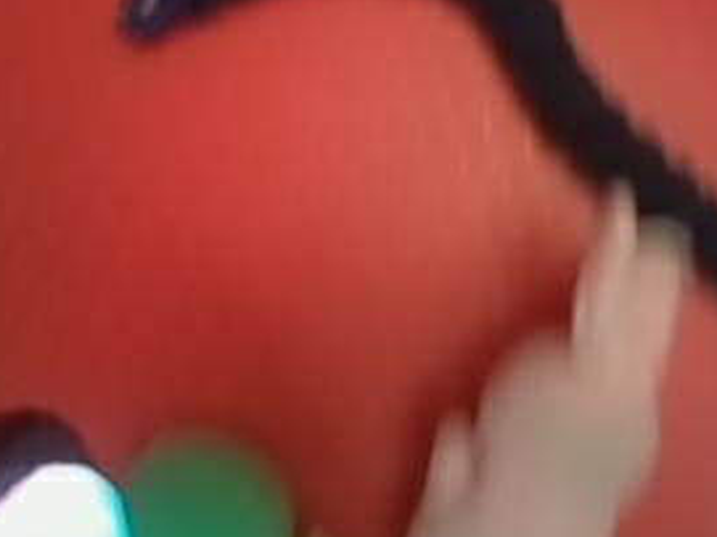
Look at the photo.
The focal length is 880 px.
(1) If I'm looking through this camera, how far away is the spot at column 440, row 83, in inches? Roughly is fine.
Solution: 8 inches
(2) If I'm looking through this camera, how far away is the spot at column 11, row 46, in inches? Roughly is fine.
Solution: 8 inches
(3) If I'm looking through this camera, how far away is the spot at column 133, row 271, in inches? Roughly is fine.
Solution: 8 inches
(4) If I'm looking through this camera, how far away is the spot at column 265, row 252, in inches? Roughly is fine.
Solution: 8 inches
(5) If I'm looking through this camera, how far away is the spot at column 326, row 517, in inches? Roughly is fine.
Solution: 8 inches
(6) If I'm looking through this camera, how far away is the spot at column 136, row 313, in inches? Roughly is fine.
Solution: 8 inches
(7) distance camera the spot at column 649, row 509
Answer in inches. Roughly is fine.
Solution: 8 inches
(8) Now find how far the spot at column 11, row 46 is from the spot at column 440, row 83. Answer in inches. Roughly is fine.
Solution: 4 inches
